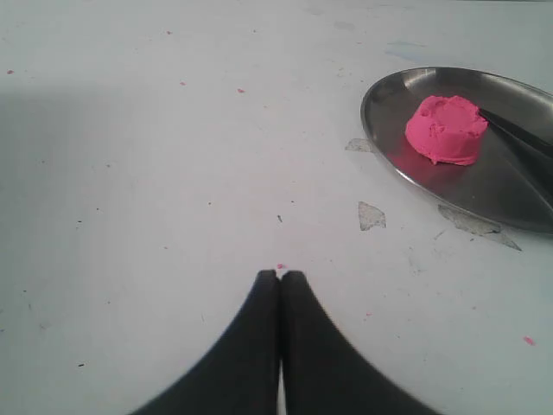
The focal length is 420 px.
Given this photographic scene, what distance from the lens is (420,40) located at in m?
0.607

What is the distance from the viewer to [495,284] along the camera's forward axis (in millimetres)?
293

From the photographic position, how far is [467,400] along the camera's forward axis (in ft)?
0.752

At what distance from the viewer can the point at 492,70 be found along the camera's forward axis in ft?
1.823

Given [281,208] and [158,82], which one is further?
[158,82]

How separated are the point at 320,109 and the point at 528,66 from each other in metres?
0.336

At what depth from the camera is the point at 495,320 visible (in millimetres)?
270

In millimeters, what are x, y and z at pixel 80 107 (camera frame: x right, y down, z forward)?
(-181, -75, 398)

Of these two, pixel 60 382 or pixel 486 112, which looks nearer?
pixel 60 382

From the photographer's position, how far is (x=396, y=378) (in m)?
0.234

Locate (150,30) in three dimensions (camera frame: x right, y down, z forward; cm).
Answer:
(-16.0, -20.2, 55.0)

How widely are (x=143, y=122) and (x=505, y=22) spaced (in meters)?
0.616

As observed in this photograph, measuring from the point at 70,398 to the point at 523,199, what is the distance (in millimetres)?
356

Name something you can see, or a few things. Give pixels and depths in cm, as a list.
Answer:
- plate (389, 104): 45.4 cm

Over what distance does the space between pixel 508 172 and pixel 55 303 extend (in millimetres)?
374

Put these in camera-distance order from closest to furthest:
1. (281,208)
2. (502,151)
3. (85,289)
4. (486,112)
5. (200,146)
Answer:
(85,289)
(281,208)
(200,146)
(502,151)
(486,112)

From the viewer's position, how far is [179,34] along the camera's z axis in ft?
1.808

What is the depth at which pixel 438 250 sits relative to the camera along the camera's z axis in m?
0.311
